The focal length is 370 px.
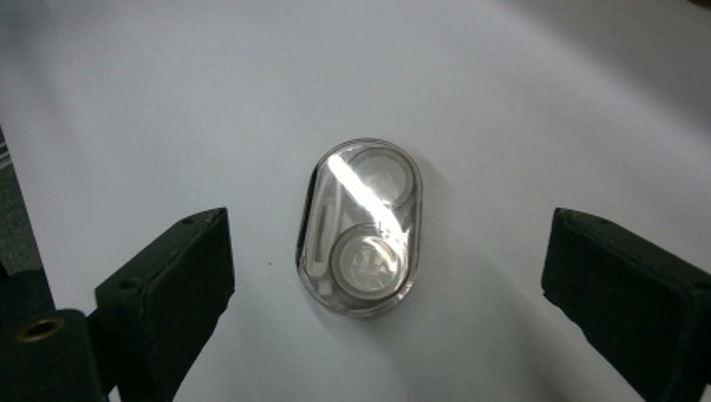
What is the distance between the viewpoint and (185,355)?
0.07 metres

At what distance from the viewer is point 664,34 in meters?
0.16

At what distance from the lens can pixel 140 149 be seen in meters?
0.17

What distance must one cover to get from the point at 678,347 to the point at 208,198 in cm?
15.0

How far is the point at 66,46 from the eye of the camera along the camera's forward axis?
20.5cm

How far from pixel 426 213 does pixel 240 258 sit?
0.07 meters

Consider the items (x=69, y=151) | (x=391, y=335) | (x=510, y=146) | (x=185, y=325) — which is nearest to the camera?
(x=185, y=325)

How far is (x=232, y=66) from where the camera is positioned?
0.598 feet

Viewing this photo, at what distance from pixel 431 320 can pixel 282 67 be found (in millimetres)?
134

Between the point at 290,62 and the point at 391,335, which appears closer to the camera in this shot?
the point at 391,335

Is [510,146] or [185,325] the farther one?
[510,146]

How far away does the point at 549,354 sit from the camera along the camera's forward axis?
11.4 centimetres

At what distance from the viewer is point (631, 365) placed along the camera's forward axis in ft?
0.23

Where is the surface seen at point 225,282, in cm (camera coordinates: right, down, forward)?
(-3.1, 2.0, 8.8)

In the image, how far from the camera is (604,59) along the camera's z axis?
156 mm

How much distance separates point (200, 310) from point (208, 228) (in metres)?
0.02

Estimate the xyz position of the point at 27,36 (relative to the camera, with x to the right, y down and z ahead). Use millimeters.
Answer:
(-191, -96, 212)

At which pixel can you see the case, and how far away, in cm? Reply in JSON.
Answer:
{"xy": [361, 228], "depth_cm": 12.4}
